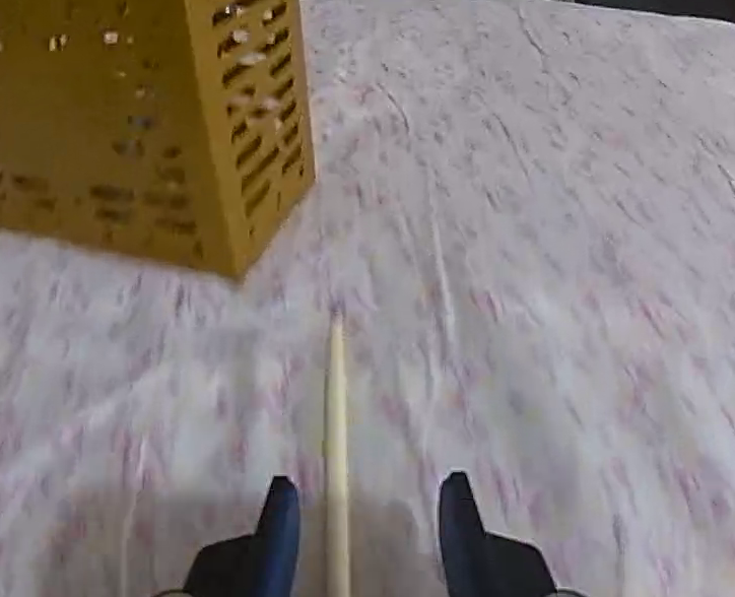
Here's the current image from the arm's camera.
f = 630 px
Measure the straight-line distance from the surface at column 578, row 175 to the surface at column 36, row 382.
Approximately 236 mm
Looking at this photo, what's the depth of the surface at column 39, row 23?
Approximately 174 mm
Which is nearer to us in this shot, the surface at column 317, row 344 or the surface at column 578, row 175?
The surface at column 317, row 344
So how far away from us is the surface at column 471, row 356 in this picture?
Approximately 195 mm
